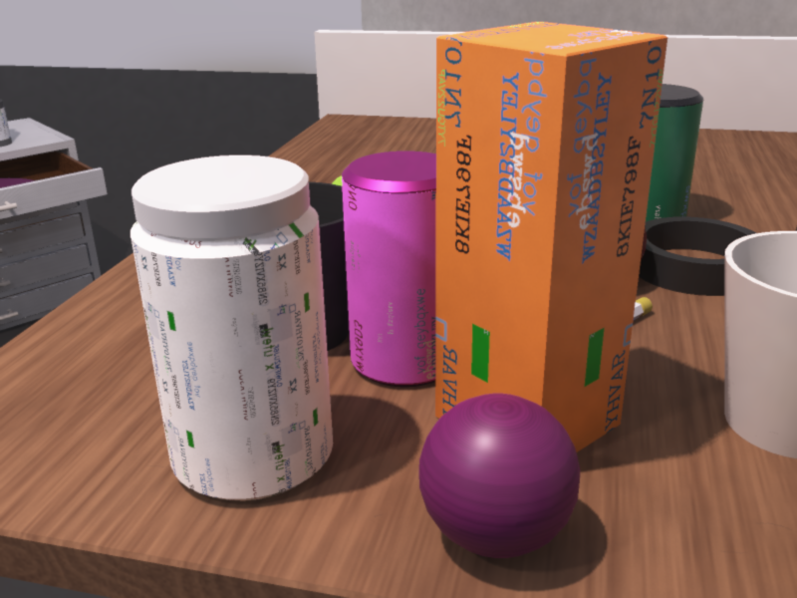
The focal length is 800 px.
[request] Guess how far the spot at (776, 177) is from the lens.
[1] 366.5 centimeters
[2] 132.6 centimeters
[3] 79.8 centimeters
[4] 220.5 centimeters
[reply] [3]
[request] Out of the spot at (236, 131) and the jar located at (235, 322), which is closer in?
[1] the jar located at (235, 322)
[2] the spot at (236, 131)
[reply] [1]
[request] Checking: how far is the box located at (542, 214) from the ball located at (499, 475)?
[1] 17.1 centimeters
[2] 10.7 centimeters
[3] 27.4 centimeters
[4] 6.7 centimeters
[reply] [2]
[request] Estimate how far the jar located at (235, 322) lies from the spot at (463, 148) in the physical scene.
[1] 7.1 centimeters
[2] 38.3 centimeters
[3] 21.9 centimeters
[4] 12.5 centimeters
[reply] [4]
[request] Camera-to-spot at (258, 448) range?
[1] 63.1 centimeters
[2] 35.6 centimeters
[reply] [2]
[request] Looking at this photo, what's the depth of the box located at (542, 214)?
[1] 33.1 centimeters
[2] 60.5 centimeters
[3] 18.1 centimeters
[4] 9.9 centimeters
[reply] [1]
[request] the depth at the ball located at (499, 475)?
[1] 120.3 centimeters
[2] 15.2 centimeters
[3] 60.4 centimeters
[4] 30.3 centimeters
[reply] [4]
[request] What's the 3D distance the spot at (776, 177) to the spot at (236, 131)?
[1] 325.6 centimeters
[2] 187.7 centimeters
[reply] [1]
